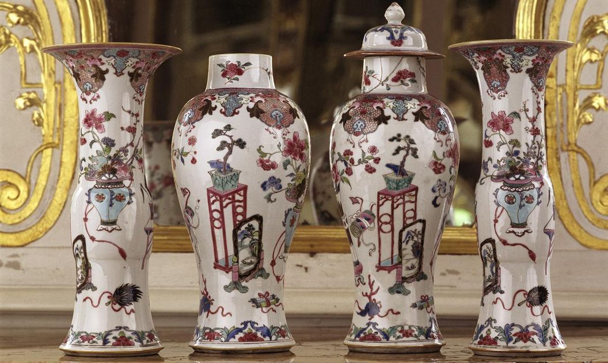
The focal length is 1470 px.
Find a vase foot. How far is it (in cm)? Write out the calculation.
Position in the image: (243, 347)
Endpoints: (191, 347), (294, 344)
Span in the image = √((294 − 191)² + (347 − 344)²) = 103 px
Real span ≈ 9.7 cm
Distance from the camera = focal length × real span ÷ span in the image = 1470 × 9.7 ÷ 103 = 138.4 cm
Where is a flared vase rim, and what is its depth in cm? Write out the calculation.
Position in the image: (111, 45)
Endpoints: (42, 48), (181, 49)
Span in the image = √((181 − 42)² + (49 − 48)²) = 139 px
Real span ≈ 12.9 cm
Distance from the camera = focal length × real span ÷ span in the image = 1470 × 12.9 ÷ 139 = 136.4 cm
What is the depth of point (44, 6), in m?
1.721
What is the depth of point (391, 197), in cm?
138.5
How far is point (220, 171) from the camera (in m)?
1.373
